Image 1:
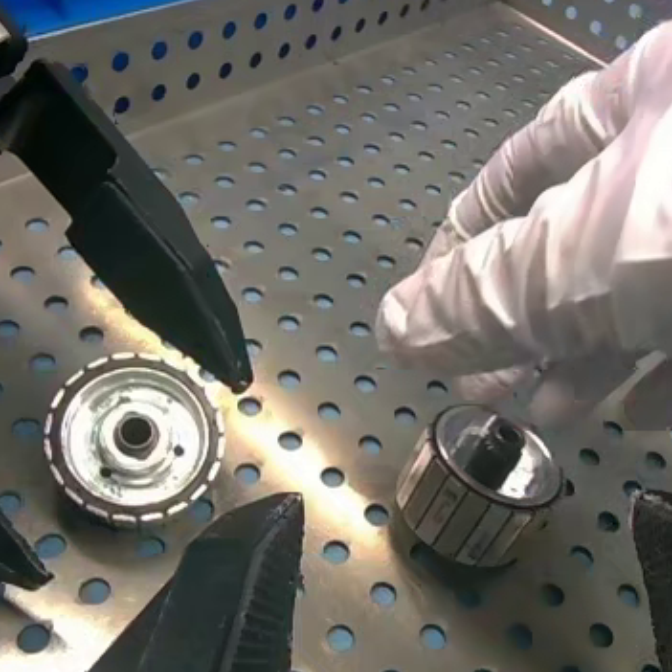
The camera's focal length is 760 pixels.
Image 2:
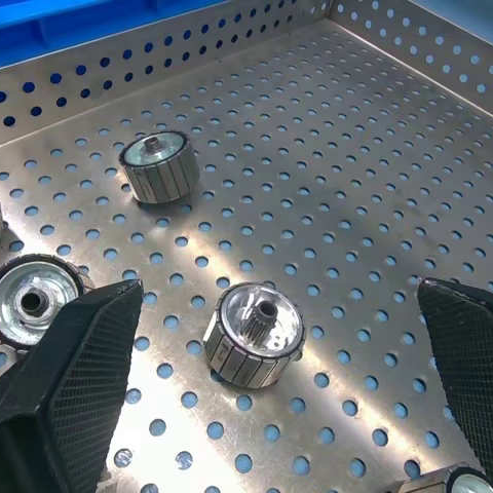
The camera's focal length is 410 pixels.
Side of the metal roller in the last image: left.
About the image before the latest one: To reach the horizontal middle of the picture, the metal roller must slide left.
